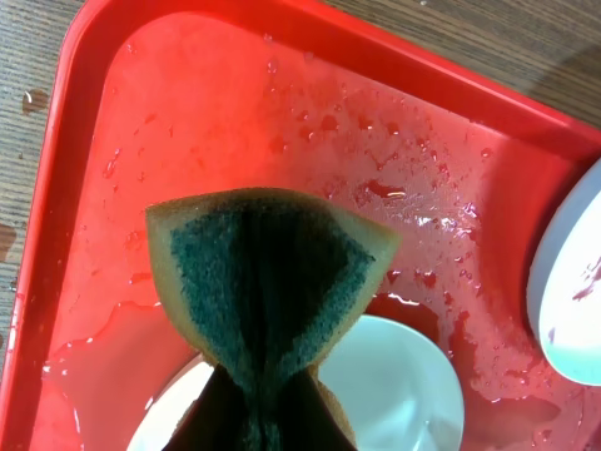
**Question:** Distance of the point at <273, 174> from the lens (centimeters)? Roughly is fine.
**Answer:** Its depth is about 17 cm.

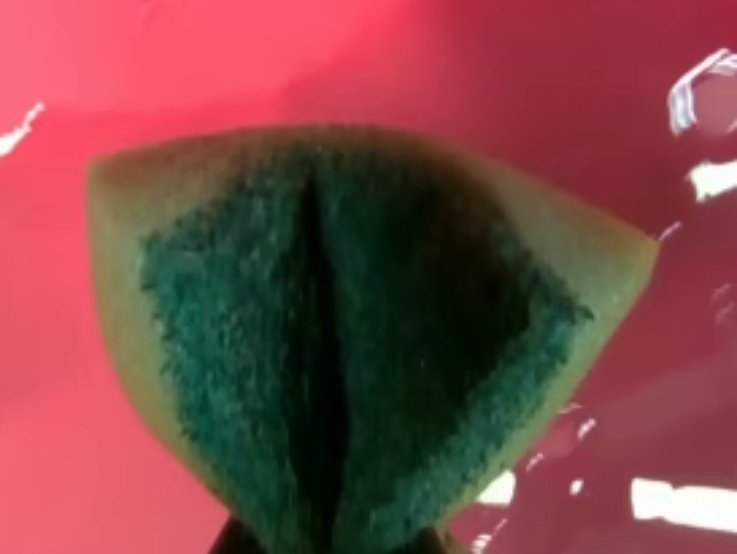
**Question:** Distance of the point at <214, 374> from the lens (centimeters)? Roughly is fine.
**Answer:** Its depth is about 8 cm.

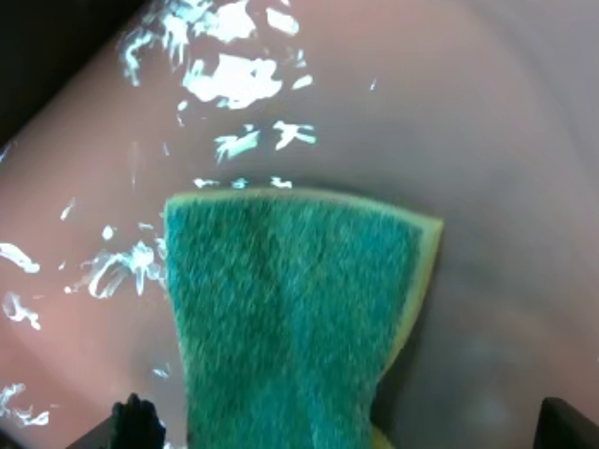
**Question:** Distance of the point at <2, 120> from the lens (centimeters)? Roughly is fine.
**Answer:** Its depth is about 13 cm.

